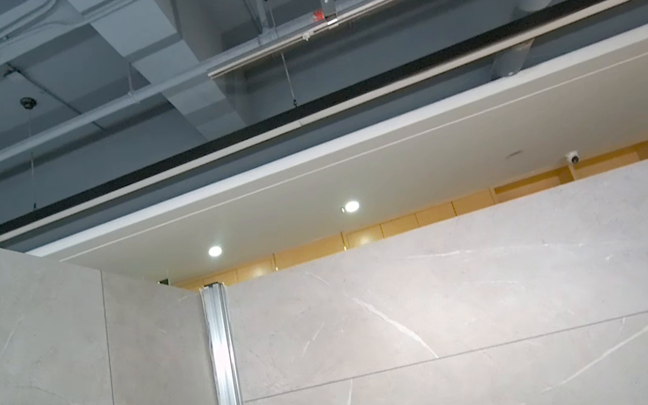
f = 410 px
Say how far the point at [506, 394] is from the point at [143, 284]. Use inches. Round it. 22 in.
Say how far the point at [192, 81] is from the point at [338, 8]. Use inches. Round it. 38 in.
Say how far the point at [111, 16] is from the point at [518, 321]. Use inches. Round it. 77 in.
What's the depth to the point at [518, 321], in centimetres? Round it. 66 cm.
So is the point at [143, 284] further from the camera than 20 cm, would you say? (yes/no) Yes.
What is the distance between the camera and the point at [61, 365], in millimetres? 388 mm.
